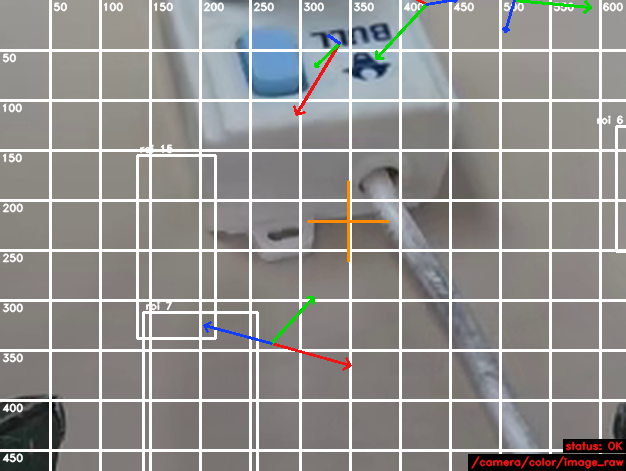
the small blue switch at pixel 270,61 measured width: 0.013 m.
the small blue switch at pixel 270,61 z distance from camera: 0.195 m.
